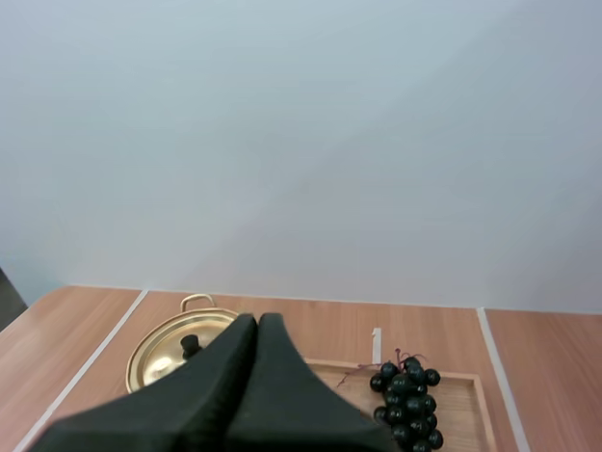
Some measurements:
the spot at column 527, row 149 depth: 17.9 inches
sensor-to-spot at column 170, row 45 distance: 18.5 inches
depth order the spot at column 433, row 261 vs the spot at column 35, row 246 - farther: the spot at column 35, row 246
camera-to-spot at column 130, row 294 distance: 28.7 inches
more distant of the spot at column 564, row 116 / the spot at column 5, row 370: the spot at column 5, row 370
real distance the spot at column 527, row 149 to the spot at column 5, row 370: 32.6 inches
